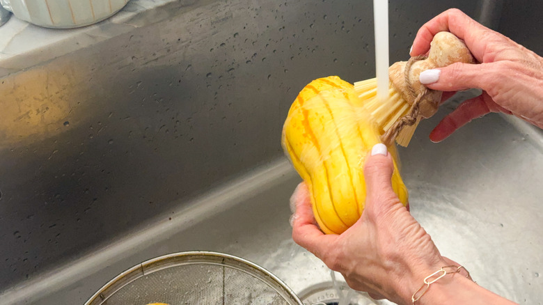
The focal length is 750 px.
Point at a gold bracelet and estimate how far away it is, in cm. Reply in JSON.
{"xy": [436, 277], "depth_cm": 61.2}
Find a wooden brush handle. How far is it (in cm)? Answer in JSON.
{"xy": [435, 59], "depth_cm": 69.0}
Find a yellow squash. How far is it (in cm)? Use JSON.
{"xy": [334, 150], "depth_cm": 71.0}
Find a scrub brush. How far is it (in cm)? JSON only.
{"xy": [410, 89], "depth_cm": 69.6}
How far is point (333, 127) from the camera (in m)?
0.717
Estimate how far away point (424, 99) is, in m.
0.692
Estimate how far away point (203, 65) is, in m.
0.875
